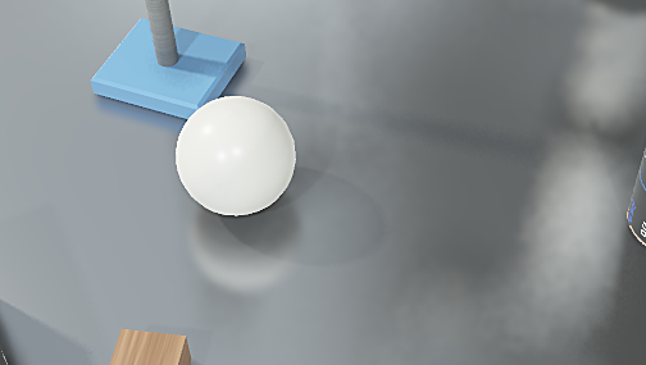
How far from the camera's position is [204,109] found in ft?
1.850

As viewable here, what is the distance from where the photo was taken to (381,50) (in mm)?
684

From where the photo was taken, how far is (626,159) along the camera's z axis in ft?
2.009

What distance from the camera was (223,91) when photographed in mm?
664

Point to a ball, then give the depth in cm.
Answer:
(235, 155), 54.6 cm

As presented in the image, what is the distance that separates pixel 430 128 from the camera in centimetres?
63.5

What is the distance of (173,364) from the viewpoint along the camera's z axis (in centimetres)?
50.5

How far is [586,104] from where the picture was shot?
64.4cm
